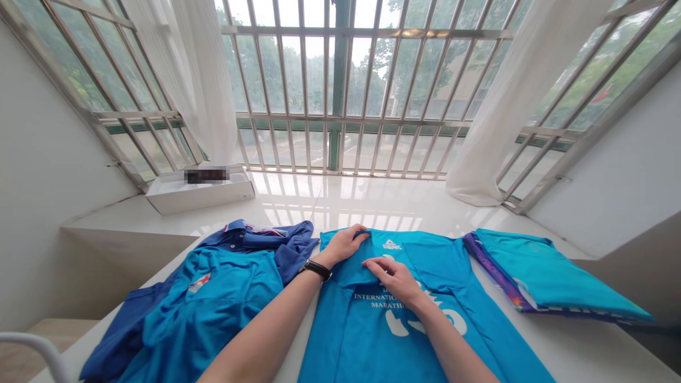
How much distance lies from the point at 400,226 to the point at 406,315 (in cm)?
118.1

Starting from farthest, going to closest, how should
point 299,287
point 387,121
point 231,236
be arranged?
point 387,121 > point 231,236 > point 299,287

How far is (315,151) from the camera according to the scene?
8.553 feet

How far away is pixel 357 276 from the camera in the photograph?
14.85 inches

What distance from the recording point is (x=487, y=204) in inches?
34.34

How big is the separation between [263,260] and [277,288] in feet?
0.293

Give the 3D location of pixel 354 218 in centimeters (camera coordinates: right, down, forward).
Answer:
(10.8, 28.7, 144.2)

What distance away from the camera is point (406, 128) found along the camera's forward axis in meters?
0.959

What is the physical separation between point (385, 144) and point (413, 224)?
0.870 metres

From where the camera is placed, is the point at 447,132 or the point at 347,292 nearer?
the point at 347,292

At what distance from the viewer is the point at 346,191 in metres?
1.263

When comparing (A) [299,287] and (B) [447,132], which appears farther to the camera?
(B) [447,132]

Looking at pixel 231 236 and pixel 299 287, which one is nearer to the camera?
pixel 299 287

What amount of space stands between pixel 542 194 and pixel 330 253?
0.915 metres

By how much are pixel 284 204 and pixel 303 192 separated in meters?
0.261

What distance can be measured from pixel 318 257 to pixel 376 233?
0.753ft

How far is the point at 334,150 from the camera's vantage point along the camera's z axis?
43.45 inches

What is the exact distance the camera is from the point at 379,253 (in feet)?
1.503

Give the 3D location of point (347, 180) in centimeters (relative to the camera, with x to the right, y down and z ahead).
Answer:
(4.7, -9.9, 118.9)

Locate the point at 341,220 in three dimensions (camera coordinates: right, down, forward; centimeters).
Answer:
(1.1, 30.7, 146.1)

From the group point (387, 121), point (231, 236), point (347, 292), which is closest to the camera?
point (347, 292)

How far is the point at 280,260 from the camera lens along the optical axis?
1.265 feet

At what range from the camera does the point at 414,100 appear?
2.968 ft
